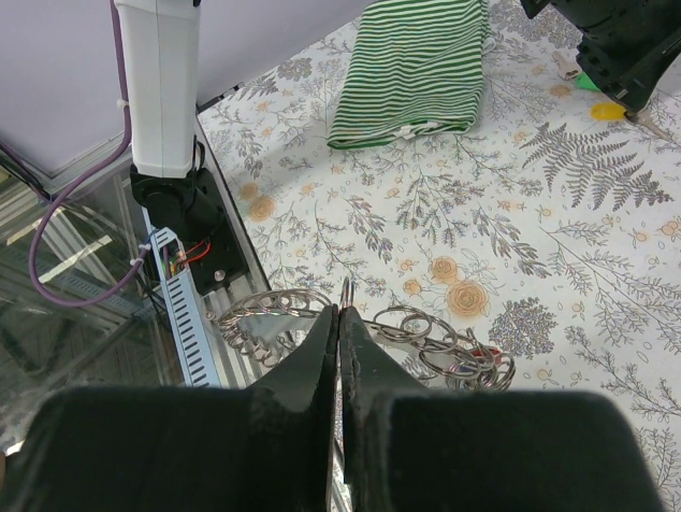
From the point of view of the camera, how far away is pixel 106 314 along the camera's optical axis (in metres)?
0.61

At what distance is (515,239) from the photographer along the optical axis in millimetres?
438

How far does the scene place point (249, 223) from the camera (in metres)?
0.56

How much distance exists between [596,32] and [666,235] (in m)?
0.20

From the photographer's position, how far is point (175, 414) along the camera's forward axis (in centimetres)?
3.3

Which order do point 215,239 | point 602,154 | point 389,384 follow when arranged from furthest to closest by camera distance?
point 215,239 > point 602,154 > point 389,384

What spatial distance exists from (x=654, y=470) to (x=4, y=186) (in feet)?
3.33

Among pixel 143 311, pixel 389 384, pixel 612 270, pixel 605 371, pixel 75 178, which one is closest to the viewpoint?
pixel 389 384

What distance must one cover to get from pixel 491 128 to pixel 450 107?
0.06 meters

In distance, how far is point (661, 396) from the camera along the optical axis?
340 mm

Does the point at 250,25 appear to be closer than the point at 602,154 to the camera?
No

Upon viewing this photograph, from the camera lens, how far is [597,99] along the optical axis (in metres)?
0.48

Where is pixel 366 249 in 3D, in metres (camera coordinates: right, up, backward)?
(0.030, 0.008, -0.486)

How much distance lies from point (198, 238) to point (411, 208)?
0.27 metres

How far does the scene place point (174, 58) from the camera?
327 millimetres

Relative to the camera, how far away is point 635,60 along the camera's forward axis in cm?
37.1

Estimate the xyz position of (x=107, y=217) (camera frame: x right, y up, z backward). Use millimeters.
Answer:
(-375, 62, -677)

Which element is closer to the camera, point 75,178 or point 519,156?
point 519,156

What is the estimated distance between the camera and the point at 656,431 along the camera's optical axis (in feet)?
1.09

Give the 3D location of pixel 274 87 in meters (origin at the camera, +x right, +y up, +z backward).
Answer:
(-0.105, 0.266, -0.667)

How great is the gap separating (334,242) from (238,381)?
190 mm

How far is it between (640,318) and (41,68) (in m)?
0.82
